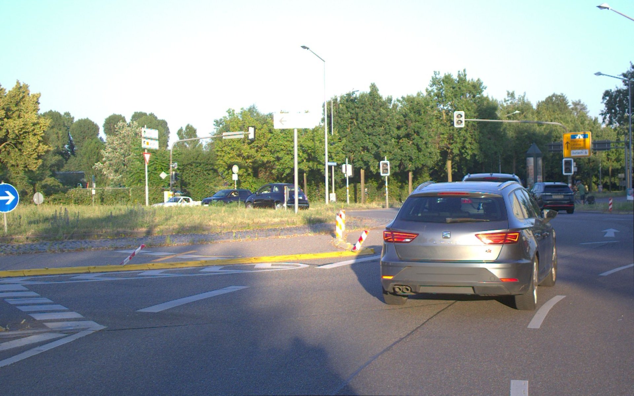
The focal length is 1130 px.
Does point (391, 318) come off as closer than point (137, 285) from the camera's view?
Yes

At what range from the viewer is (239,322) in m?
11.4

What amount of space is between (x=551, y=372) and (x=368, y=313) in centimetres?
386

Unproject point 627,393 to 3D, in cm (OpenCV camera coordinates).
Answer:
(223, 142, 806)

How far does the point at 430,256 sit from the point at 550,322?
4.75ft

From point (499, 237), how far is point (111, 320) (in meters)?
4.05

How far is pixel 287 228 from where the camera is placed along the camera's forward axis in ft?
88.8

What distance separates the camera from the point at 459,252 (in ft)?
38.2

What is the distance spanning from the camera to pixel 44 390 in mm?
7804

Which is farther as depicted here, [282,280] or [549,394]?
[282,280]

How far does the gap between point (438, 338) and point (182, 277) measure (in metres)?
6.02

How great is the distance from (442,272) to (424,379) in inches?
128

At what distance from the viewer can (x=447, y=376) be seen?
28.3 ft

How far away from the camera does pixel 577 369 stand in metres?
8.99

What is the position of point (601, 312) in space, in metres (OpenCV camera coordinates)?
(3.21, 1.32, 12.67)

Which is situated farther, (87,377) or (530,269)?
(530,269)

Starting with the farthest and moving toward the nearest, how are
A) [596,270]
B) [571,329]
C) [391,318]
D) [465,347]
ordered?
[596,270] → [391,318] → [571,329] → [465,347]

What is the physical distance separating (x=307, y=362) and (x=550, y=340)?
2.63 m

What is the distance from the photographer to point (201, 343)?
10.2 metres

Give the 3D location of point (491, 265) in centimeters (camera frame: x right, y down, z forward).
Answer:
(181, 73, 1163)

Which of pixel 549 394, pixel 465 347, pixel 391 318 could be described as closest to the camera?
pixel 549 394

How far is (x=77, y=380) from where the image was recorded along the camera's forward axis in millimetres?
8275

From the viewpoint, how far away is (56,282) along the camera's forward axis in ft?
49.2
